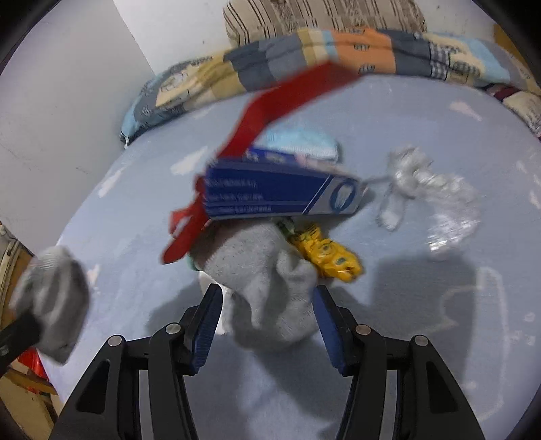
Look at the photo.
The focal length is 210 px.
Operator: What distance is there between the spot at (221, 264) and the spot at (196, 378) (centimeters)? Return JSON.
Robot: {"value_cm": 10.6}
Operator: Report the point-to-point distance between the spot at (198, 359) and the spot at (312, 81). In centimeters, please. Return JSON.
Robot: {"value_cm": 13.1}
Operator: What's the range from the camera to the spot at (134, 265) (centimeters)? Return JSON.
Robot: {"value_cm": 22.7}
